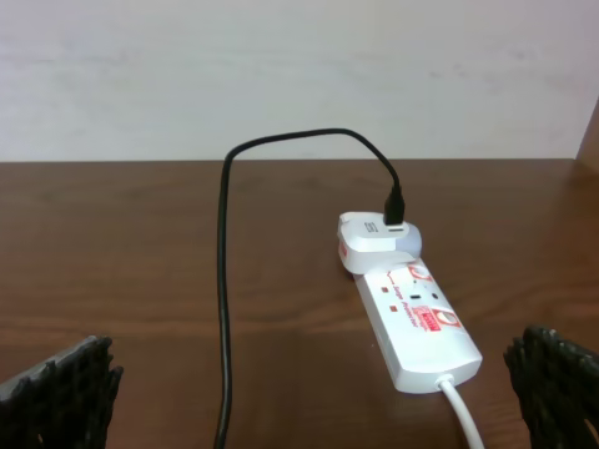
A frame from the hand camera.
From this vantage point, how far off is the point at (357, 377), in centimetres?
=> Roughly 28.7 centimetres.
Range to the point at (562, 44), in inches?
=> 22.7 inches, roughly.
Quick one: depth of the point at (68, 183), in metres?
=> Maybe 0.520 metres.
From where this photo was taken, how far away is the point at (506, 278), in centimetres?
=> Around 39.1 centimetres.
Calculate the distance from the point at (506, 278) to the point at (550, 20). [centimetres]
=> Best guess: 40.6 centimetres.
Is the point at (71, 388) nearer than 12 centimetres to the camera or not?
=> Yes
